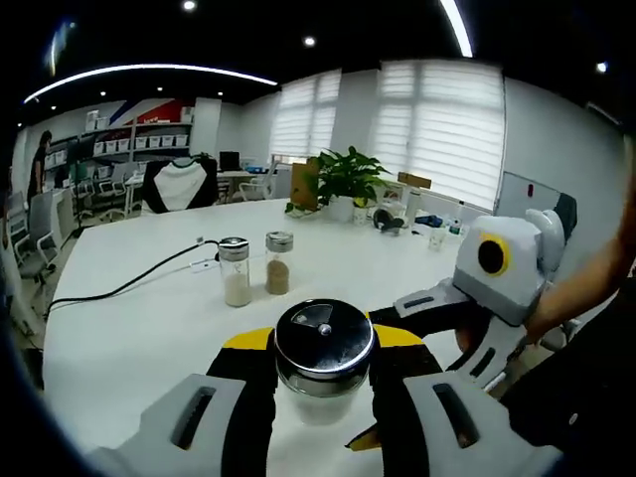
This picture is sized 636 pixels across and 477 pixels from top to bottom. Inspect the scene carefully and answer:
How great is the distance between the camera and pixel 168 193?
0.883 metres

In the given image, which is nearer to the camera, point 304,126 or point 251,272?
point 251,272

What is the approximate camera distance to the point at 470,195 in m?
1.887

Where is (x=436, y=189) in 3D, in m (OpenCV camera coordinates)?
(1.304, -0.551, 2.153)

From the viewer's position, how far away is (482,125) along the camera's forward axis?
1.588 metres

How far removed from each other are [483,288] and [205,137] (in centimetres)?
550.8

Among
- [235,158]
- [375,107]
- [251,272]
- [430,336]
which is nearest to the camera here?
[430,336]

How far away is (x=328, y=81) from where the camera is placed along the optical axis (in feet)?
9.291

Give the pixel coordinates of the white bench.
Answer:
(149, 318)

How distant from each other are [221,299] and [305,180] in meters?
0.719

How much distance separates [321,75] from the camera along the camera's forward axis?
288.6cm

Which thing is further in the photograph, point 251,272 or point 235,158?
point 235,158

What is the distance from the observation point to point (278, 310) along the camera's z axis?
1.221ft

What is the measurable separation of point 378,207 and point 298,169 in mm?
515

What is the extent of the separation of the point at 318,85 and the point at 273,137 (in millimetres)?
1494

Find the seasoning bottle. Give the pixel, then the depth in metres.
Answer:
(324, 348), 0.078 metres

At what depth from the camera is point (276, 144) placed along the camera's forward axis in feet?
12.938

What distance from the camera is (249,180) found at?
3.038 m

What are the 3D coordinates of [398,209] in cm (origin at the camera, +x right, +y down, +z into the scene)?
(43.3, -16.0, 116.6)
